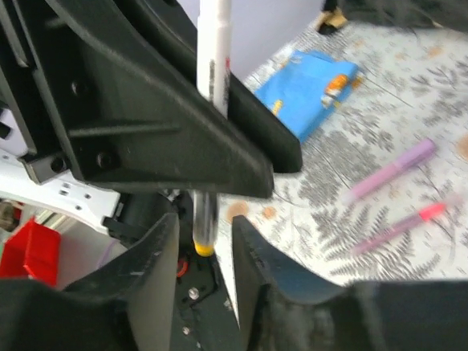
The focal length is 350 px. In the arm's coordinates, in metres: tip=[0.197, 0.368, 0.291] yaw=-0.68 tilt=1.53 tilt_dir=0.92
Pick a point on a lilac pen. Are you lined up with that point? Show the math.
Lilac pen: at (420, 153)
Where the gripper would land if it went straight down: (205, 221)
Error right in the picture ~ 0.092 m
Error up in the picture ~ 0.172 m
Picture right, in the arm's axes = (cos(yaw), sin(yaw)) = (cos(-0.68), sin(-0.68)) = (0.778, -0.629)
Picture up, in the arm's axes = (-sin(yaw), cos(yaw)) = (0.629, 0.778)
Move = error right * picture right + error up * picture up = 0.092 * (0.778, -0.629) + 0.172 * (0.629, 0.778) = (0.180, 0.076) m
New position = tip + move = (0.197, 0.368) + (0.180, 0.076) = (0.377, 0.444) m
Distance to move = sqrt(0.180**2 + 0.076**2) = 0.195 m
Lined up (within 0.02 m)? 0.195 >= 0.02, so no
